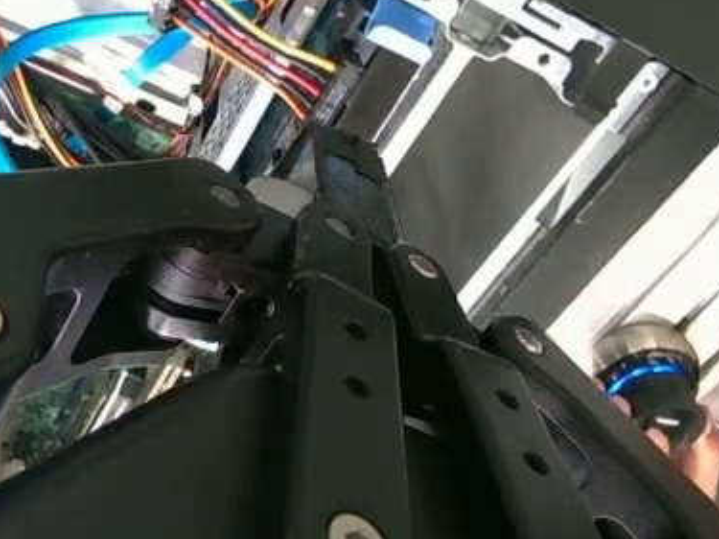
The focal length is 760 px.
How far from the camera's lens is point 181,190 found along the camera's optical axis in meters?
0.105

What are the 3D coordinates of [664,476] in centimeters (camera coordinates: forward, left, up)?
(10.6, -4.0, -2.7)

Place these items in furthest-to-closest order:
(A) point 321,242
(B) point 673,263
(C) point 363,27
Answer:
(B) point 673,263 → (C) point 363,27 → (A) point 321,242

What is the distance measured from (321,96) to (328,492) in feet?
0.456

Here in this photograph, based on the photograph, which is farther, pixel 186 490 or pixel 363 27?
pixel 363 27

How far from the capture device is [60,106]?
0.281m

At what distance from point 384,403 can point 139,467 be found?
27mm

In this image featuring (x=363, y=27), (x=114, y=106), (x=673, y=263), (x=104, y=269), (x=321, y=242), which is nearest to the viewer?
(x=104, y=269)

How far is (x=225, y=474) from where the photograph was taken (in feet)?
0.240

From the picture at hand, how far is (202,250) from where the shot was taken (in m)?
0.105

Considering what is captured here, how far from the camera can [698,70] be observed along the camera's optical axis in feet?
0.599

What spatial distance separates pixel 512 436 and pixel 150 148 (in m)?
0.247

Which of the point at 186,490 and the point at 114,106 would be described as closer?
the point at 186,490

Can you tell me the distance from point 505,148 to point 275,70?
0.113 meters

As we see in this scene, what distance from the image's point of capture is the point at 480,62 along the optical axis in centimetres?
32.1

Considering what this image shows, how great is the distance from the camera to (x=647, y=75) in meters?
0.189

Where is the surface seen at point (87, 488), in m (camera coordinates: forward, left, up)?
(0.064, 0.023, -0.019)

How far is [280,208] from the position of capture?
0.131 metres

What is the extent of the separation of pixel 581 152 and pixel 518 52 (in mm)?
31

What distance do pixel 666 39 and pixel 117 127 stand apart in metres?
0.206

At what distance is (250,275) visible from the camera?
0.360ft

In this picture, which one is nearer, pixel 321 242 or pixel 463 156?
pixel 321 242

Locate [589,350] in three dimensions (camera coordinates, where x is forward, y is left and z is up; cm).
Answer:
(49.0, -14.1, -4.9)
